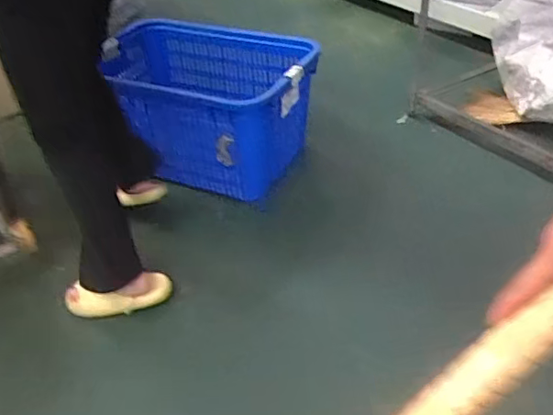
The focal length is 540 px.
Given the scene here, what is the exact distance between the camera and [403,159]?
1.73m

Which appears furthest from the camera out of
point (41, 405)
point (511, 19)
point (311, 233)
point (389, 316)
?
point (511, 19)

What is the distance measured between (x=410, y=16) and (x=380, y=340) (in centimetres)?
158.0

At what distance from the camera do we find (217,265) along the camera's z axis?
1.43 metres

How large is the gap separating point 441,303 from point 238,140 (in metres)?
0.71

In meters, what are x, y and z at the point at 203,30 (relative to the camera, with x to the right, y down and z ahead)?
(-0.226, -0.543, 1.674)

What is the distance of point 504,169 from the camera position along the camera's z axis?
1.71 meters

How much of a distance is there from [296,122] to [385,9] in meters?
1.16

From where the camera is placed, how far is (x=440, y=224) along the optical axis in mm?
1647

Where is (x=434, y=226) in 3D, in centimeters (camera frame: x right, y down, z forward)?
(47.6, 5.7, 164.2)

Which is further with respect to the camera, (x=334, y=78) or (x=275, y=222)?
(x=334, y=78)

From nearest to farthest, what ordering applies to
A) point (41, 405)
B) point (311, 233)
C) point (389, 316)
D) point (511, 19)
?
point (41, 405), point (389, 316), point (311, 233), point (511, 19)

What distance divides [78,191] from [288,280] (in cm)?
58.7

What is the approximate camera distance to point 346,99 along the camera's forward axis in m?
1.93

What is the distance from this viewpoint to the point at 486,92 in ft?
6.60

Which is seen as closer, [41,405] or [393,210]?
[41,405]

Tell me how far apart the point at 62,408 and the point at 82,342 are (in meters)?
0.17

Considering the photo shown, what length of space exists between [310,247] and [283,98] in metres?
0.43

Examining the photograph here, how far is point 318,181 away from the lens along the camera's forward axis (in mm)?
1650

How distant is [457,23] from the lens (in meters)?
2.22

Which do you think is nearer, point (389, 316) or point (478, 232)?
point (389, 316)

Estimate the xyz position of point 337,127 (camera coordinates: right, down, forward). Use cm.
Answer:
(21.0, -27.8, 188.5)

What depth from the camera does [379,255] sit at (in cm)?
158.9
